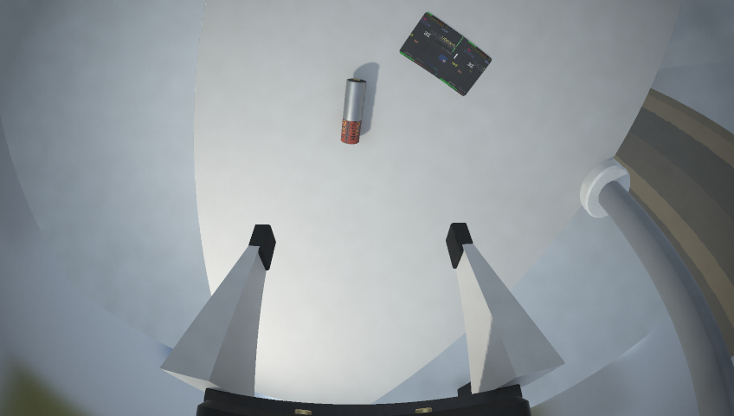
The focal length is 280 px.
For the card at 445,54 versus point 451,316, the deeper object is point 451,316.
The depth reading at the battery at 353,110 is 11.1 in.
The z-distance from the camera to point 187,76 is 41.6 in.
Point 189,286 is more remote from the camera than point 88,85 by 40.8 in.
